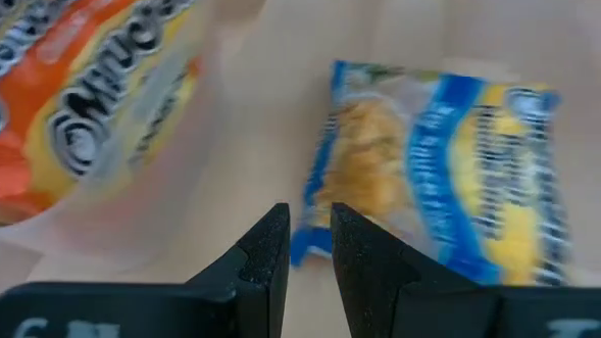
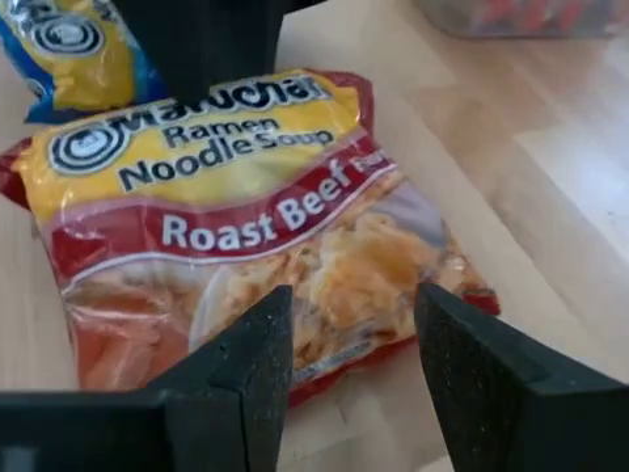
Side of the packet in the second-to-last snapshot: right.
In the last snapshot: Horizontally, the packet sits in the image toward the left.
